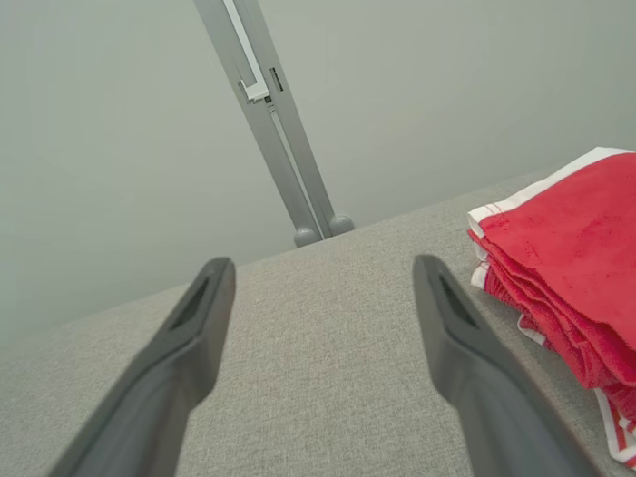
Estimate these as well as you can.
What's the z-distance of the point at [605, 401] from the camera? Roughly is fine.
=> That's 9 inches.
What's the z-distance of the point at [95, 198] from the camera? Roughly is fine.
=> That's 29 inches.
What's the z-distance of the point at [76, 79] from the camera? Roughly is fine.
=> That's 25 inches.
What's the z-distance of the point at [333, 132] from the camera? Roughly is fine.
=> That's 28 inches.
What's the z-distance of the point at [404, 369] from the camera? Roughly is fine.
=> That's 11 inches.
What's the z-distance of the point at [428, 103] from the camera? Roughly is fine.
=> That's 27 inches.
